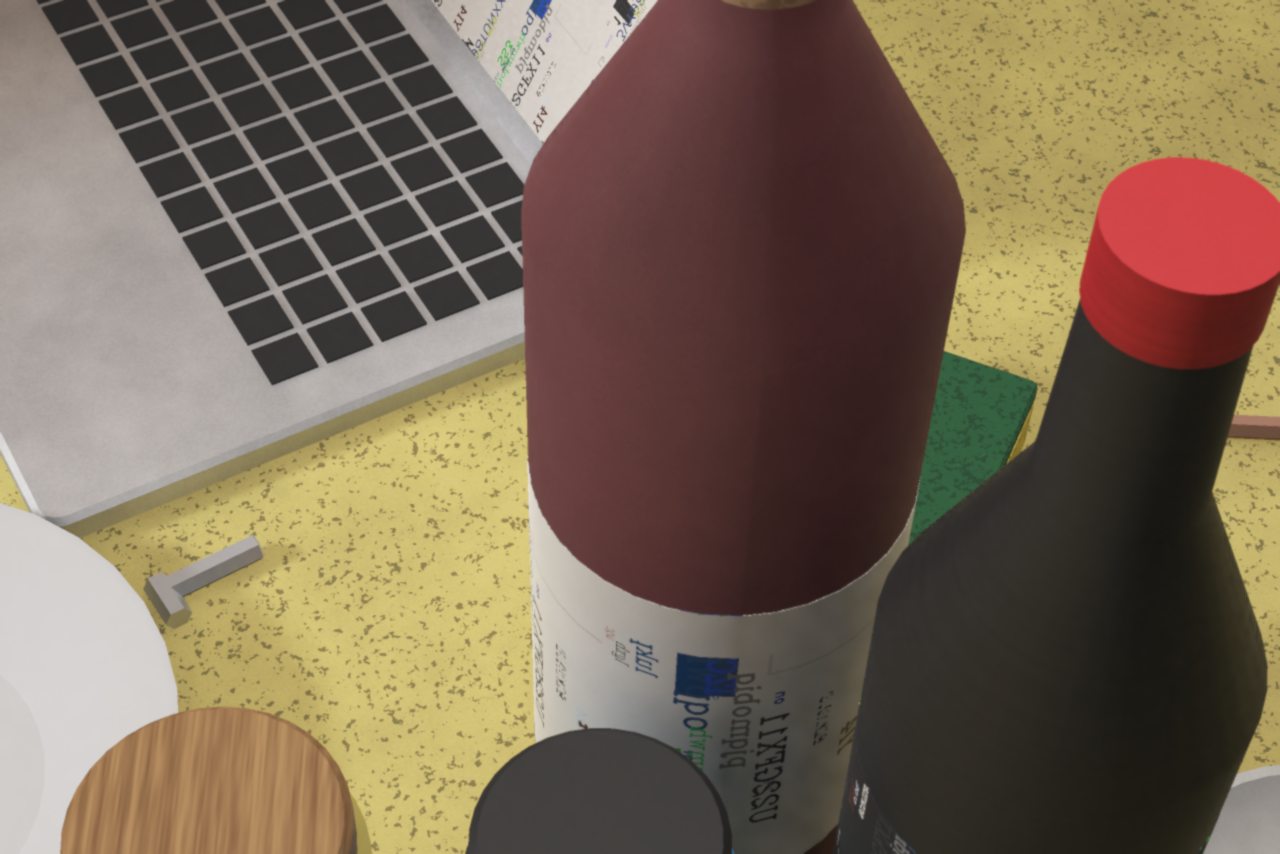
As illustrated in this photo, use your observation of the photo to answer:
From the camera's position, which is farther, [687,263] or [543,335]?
[543,335]

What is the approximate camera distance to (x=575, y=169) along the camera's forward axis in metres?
0.425

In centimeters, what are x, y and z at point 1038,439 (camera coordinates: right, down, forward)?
(6.9, 0.2, 39.0)

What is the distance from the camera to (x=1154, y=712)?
0.403 metres

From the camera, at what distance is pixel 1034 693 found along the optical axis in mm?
403

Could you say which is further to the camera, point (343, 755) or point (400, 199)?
point (400, 199)

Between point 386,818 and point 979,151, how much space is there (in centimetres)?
33.1

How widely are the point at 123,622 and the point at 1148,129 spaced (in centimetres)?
40.4

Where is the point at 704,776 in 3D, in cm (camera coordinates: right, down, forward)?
(1.4, 7.6, 49.1)

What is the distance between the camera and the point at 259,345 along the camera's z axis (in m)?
0.714

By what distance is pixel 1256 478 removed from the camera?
70.3cm

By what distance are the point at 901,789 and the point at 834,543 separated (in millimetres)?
55

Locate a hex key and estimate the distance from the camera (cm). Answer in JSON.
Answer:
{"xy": [198, 578], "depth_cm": 66.2}

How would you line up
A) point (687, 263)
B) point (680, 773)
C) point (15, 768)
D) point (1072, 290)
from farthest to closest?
point (1072, 290) > point (15, 768) > point (680, 773) > point (687, 263)

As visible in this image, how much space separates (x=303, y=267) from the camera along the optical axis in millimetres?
735

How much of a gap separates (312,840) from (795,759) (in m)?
0.114

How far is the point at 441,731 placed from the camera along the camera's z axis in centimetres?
63.8

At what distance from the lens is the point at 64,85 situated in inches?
31.12
